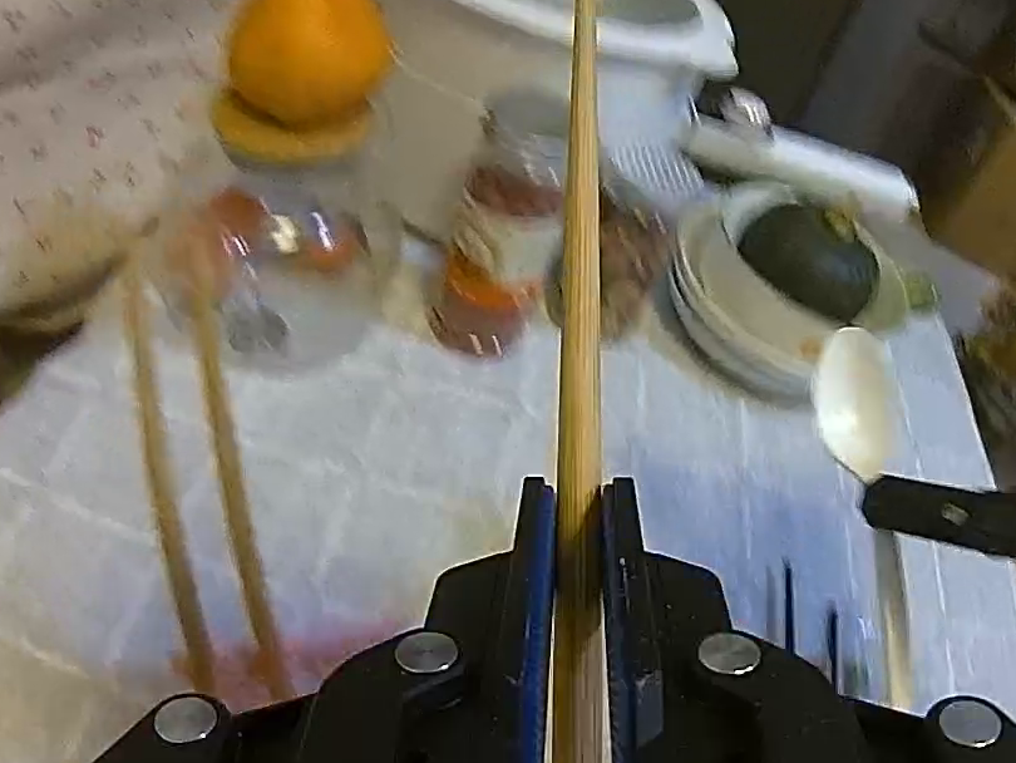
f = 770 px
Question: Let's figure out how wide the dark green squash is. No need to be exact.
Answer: 9 centimeters

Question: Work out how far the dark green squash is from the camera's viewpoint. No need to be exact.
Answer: 46 centimeters

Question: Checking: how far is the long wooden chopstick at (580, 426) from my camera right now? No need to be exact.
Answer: 13 centimeters

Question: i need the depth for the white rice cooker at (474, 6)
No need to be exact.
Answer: 38 centimeters

